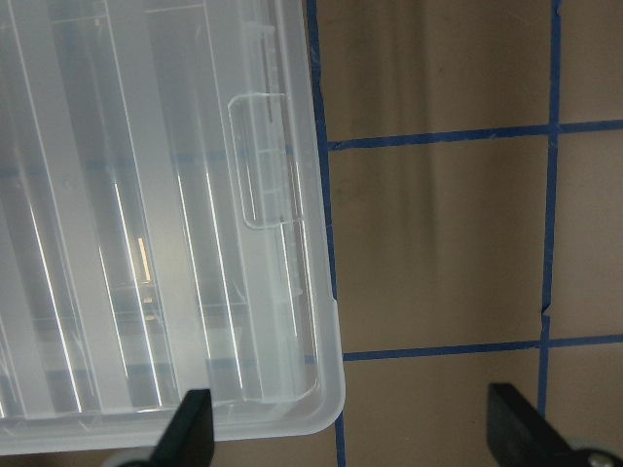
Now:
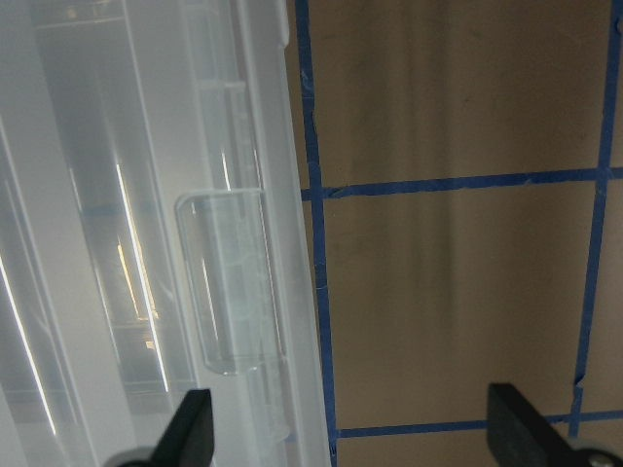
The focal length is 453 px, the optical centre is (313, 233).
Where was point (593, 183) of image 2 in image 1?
[546, 137]
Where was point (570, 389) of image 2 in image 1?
[539, 317]
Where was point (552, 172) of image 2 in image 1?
[512, 128]
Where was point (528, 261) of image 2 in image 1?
[496, 203]
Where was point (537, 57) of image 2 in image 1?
[495, 36]
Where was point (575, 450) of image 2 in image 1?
on the gripper
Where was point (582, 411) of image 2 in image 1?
[550, 337]
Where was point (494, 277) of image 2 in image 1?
[468, 217]
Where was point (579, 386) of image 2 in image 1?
[546, 314]
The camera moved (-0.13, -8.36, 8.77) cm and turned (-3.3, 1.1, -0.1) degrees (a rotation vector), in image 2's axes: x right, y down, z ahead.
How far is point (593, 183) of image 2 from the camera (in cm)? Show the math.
Match in image 1: (546, 137)
Lens distortion: small
Without the rotation = (546, 137) rotated by (3.3, -1.1, 0.1) degrees = (538, 111)
Parallax in y = 111 - 183 = -72 px
Pixels from centre = 111 - 233 = -122 px
Depth = (focal length * move down - pixels from centre * move ahead) / parallax = (453 * (-8.36) - (-122) * 8.77) / (-72) = (-3787.08 - (-1069.94)) / (-72) = -2717.14 / (-72) = 37.7 cm
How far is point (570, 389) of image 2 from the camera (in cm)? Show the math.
Match in image 1: (539, 317)
Lens distortion: small
Without the rotation = (539, 317) rotated by (3.3, -1.1, 0.1) degrees = (526, 290)
Parallax in y = 290 - 389 = -99 px
Pixels from centre = 290 - 233 = 57 px
Depth = (focal length * move down - pixels from centre * move ahead) / parallax = (453 * (-8.36) - 57 * 8.77) / (-99) = (-3787.08 - 499.89) / (-99) = -4286.97 / (-99) = 43.3 cm
